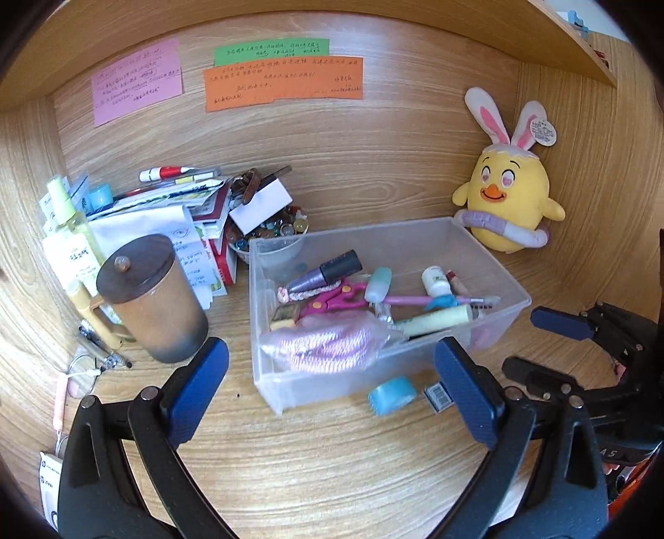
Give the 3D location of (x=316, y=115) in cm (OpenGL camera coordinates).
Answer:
(-2.1, 20.5, -29.6)

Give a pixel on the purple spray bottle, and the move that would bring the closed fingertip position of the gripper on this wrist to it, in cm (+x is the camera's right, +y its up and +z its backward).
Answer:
[326, 270], offset (-0.6, 3.3, -15.0)

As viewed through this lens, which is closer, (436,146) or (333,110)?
(333,110)

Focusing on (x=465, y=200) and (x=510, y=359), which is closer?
(x=510, y=359)

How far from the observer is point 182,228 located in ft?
0.719

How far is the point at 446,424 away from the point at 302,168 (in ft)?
1.163

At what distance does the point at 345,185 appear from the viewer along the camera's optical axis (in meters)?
0.372

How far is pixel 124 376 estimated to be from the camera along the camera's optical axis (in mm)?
201

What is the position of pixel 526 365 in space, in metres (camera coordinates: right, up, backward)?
(0.117, -0.059, -0.113)

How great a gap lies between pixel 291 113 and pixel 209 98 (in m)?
0.112

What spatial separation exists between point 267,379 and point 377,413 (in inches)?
3.91

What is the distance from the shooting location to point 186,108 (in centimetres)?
24.0

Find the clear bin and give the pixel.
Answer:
(515, 299)

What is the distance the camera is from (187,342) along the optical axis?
22.1 centimetres

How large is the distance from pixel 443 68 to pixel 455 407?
44.6 cm

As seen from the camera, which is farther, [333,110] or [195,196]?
[333,110]

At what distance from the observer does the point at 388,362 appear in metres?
0.176

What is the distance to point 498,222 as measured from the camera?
11.91 inches

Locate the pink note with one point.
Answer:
[137, 81]

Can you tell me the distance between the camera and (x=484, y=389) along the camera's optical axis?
67mm
